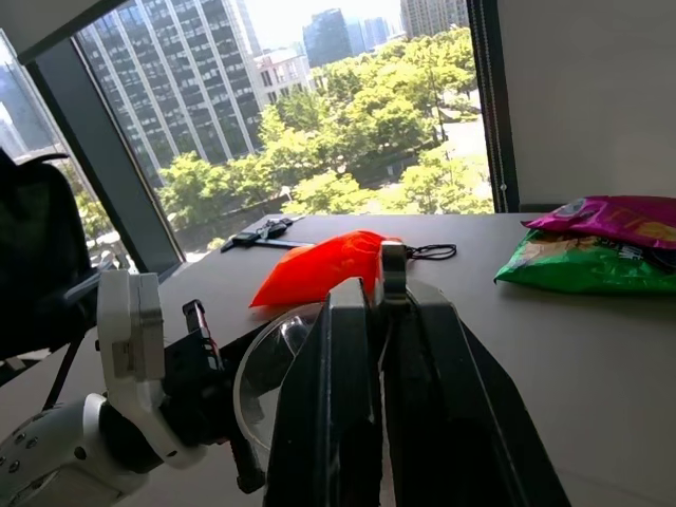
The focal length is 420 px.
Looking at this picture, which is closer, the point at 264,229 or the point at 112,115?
the point at 264,229

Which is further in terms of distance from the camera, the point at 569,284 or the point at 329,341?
the point at 569,284

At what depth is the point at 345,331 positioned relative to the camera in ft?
0.237

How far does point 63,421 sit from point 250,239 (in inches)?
24.21

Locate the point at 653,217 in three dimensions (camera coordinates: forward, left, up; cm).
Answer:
(43.7, -33.8, 4.1)

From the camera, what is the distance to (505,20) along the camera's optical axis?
0.663 metres

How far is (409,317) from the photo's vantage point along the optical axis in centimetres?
7.7

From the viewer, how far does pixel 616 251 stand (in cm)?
42.0

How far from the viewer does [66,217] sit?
106.4cm

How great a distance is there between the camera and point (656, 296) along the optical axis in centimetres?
38.7

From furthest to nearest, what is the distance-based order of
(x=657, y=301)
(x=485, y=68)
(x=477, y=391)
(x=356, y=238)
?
(x=485, y=68)
(x=356, y=238)
(x=657, y=301)
(x=477, y=391)

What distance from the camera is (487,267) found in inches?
20.05

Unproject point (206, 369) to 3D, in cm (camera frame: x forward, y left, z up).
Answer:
(22.0, 6.7, -6.0)

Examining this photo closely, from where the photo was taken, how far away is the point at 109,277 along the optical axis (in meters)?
0.209

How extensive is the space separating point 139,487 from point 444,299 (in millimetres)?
242

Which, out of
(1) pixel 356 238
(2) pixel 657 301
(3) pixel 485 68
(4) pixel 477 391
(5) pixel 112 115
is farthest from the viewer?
(5) pixel 112 115

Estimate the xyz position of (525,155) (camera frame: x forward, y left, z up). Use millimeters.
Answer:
(757, -350, 182)

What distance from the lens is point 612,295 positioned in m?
0.403

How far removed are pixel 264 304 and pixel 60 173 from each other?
0.818 metres

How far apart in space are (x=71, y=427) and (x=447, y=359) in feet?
0.763

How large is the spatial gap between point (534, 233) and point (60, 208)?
3.616 ft

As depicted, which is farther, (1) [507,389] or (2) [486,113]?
(2) [486,113]

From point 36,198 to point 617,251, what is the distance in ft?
4.089
